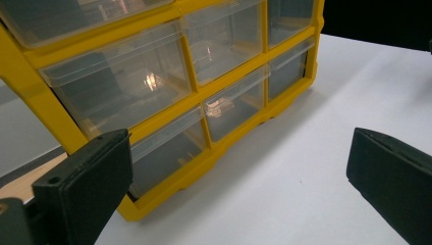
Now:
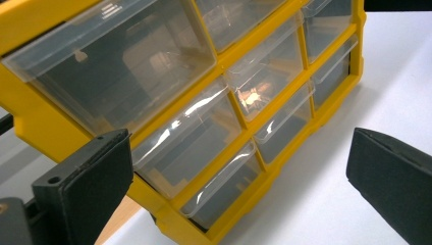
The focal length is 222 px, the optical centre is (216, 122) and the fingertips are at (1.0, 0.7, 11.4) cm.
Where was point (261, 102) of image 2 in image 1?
[216, 73]
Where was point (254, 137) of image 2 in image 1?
[203, 103]
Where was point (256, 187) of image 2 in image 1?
[197, 163]
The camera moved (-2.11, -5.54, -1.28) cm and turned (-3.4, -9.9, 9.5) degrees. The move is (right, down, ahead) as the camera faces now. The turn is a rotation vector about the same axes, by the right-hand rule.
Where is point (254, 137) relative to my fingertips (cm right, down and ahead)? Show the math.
In image 1: (203, 103)
Lens distortion: small
Without the rotation = (203, 103) rotated by (3.4, 9.9, -9.5) degrees = (237, 89)
Disparity in y = 89 - 137 = -48 px
Pixels from centre = 89 - 122 = -33 px
Depth = (focal length · move down - pixels from centre · move ahead) / disparity = (222 · (-5.54) - (-33) · (-1.28)) / (-48) = (-1229.88 - 42.24) / (-48) = -1272.12 / (-48) = 26.5 cm
Right of the camera = (x - centre x) · depth / focal length = (254 - 216) · 26.5 / 222 = 4.5 cm
Down from the camera = (y - centre y) · depth / focal length = (137 - 122) · 26.5 / 222 = 1.8 cm
From the fingertips = (right, down, depth) - fingertips = (4.5, 1.8, 26.5) - (1.0, 0.7, 11.4) = (3.5, 1.1, 15.1) cm
Between the fingers? no
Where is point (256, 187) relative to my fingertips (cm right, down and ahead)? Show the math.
In image 1: (197, 163)
Lens distortion: small
Without the rotation = (197, 163) rotated by (3.4, 9.9, -9.5) degrees = (241, 149)
Disparity in y = 149 - 187 = -38 px
Pixels from centre = 149 - 122 = 27 px
Depth = (focal length · move down - pixels from centre · move ahead) / disparity = (222 · (-5.54) - 27 · (-1.28)) / (-38) = (-1229.88 - (-34.56)) / (-38) = -1195.32 / (-38) = 31.5 cm
Right of the camera = (x - centre x) · depth / focal length = (256 - 216) · 31.5 / 222 = 5.7 cm
Down from the camera = (y - centre y) · depth / focal length = (187 - 122) · 31.5 / 222 = 9.2 cm
From the fingertips = (right, down, depth) - fingertips = (5.7, 9.2, 31.5) - (1.0, 0.7, 11.4) = (4.7, 8.5, 20.1) cm
Between the fingers? no
